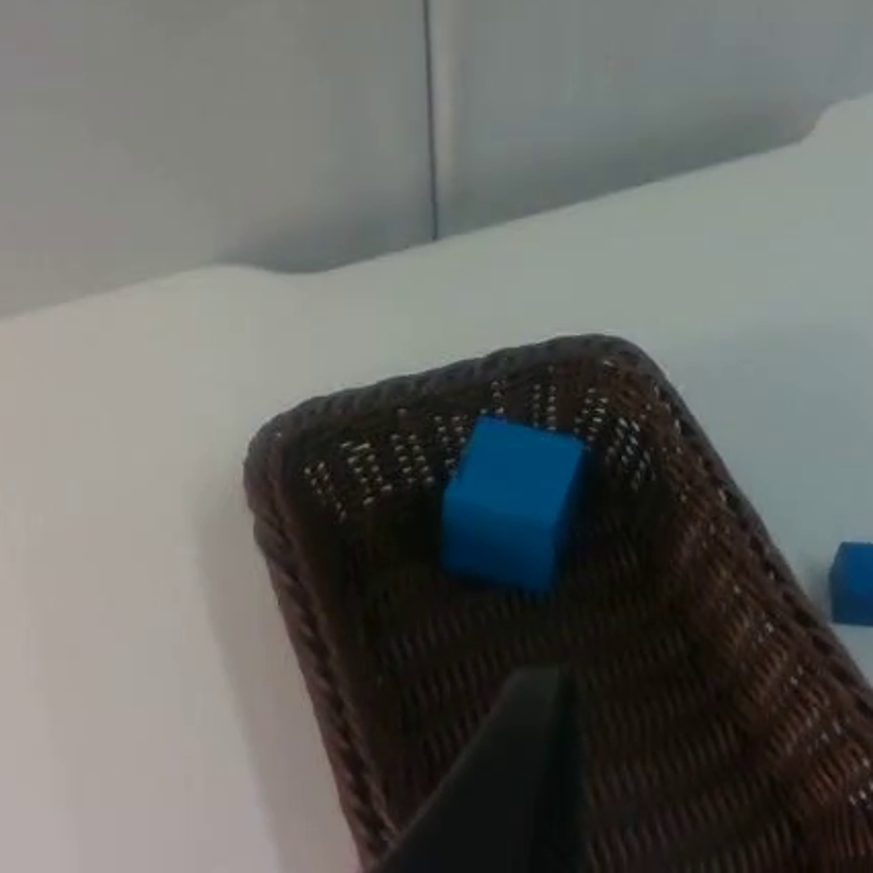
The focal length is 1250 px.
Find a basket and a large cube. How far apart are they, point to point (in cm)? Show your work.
Basket: pixel (769, 651), depth ≈ 50.7 cm
Large cube: pixel (508, 501), depth ≈ 51.9 cm
Offset in the image plane ≈ 12.2 cm
Depth offset = 51.9 - 50.7 = 1.2 cm
Total distance = √(offset in the image plane² + depth offset²) = √(12.2² + 1.2²) = 12.3 cm
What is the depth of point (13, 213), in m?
0.627
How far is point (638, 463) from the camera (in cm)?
58.5
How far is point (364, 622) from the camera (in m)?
0.542
